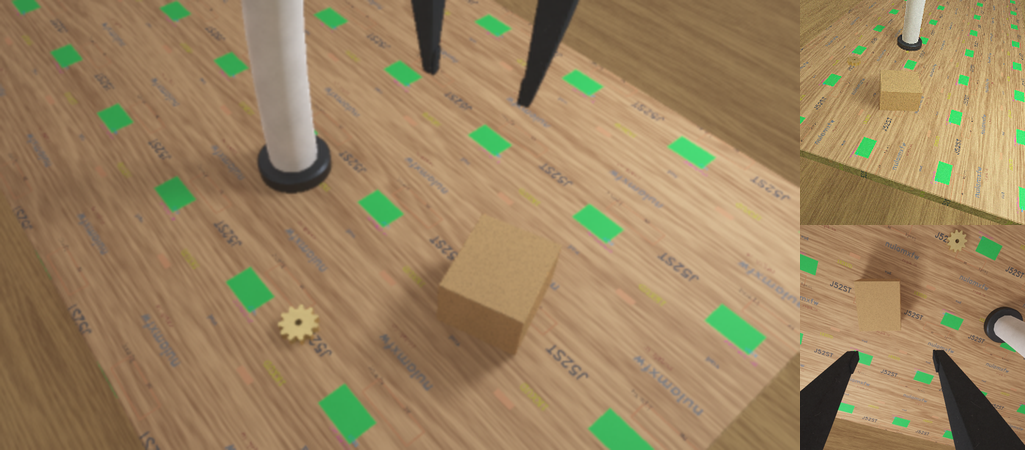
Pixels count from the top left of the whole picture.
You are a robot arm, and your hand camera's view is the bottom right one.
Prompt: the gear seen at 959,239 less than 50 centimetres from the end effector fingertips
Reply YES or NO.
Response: YES

